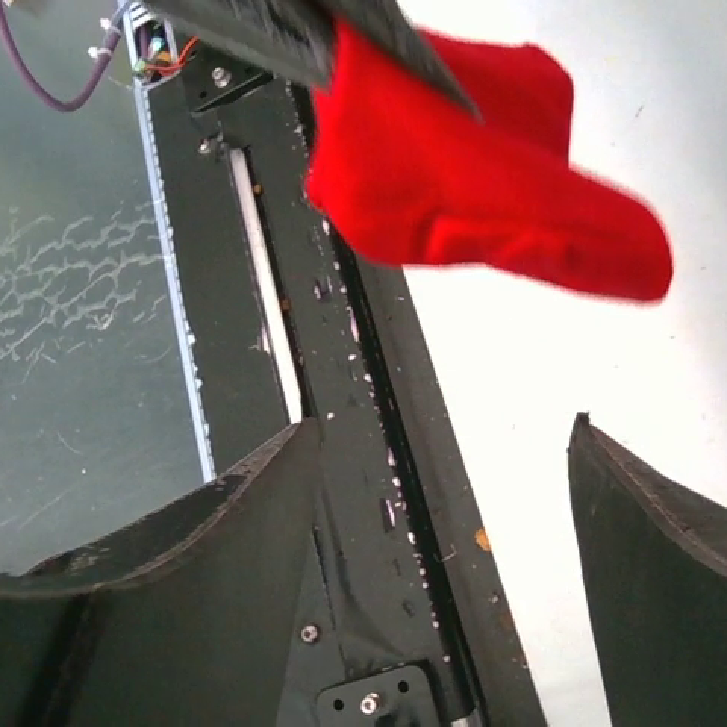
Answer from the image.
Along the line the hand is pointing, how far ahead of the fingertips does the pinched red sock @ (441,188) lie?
1.1 cm.

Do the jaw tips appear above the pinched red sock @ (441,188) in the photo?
No.

